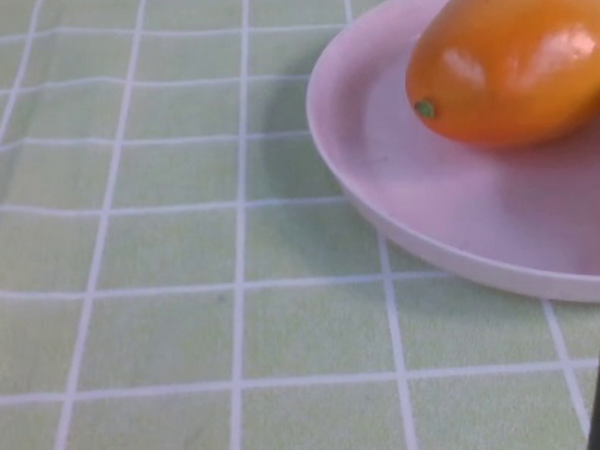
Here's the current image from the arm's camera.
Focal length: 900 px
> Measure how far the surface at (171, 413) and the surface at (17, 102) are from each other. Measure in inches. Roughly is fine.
7 in
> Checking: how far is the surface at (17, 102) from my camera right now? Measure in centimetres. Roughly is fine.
37 cm
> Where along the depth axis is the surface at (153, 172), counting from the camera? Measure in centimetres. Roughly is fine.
34 cm
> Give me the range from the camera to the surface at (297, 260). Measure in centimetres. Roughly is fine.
30 cm
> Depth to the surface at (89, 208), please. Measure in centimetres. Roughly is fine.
32 cm
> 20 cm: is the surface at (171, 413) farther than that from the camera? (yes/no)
yes
